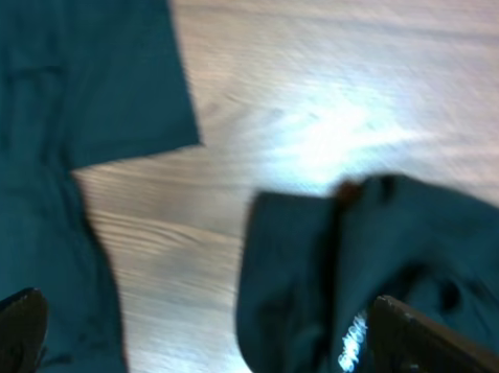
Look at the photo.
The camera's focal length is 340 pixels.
| lateral move to align with the black garment at [411, 242] (inches; count right as positive) | 7 |
| the fabric at [48, 96] left/right of gripper | left |
| the fabric at [48, 96] distance to camera (inches) | 13 |
